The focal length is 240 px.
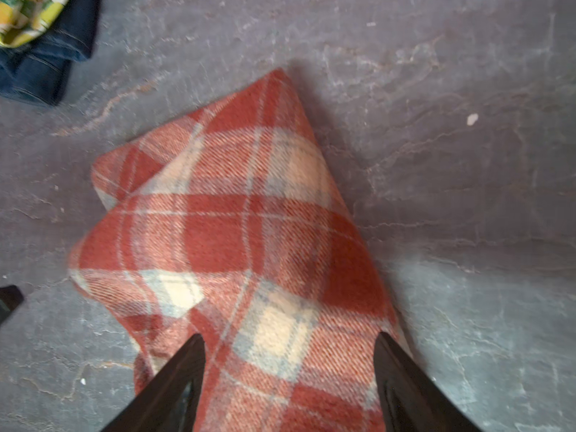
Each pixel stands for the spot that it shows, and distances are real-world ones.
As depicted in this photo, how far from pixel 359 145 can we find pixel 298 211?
0.238ft

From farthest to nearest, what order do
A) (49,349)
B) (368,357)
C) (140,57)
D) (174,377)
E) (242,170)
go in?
(49,349)
(140,57)
(242,170)
(368,357)
(174,377)

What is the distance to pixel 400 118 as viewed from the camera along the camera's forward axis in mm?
172

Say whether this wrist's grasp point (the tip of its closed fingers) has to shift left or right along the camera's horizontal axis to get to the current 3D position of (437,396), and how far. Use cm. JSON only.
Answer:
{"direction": "right", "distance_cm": 4.1}

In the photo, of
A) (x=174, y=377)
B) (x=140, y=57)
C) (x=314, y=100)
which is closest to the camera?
(x=174, y=377)

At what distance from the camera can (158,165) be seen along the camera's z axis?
0.20 m

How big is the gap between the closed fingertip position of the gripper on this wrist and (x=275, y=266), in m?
0.06

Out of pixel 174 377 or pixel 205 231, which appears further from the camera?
pixel 205 231

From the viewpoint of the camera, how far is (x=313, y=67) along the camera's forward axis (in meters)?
0.19

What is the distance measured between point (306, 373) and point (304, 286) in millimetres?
43

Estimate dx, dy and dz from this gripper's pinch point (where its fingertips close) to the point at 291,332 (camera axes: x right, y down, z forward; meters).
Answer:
(0.004, 0.014, 0.045)

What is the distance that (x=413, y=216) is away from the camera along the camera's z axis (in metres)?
0.17

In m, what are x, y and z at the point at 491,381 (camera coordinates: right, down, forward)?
(0.123, 0.093, 0.150)

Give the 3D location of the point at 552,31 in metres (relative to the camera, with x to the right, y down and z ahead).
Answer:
(0.160, -0.105, 0.147)

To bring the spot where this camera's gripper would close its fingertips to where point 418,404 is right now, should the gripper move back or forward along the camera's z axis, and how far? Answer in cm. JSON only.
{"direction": "back", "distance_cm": 3.1}

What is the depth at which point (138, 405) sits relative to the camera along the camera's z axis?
6.6 cm

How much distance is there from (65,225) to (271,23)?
31.0 cm

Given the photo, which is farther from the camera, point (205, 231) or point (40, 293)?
point (40, 293)

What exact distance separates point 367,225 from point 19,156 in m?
0.45

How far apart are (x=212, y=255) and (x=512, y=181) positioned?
0.19m

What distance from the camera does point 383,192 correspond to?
17.4 cm

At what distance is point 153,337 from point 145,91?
0.742 ft

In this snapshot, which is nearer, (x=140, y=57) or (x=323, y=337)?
(x=323, y=337)

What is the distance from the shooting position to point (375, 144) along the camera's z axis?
6.96 inches

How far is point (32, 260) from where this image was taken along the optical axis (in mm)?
303

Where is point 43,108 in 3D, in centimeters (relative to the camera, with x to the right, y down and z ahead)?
(-32.1, -13.3, 31.2)

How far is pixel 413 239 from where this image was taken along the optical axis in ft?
0.55
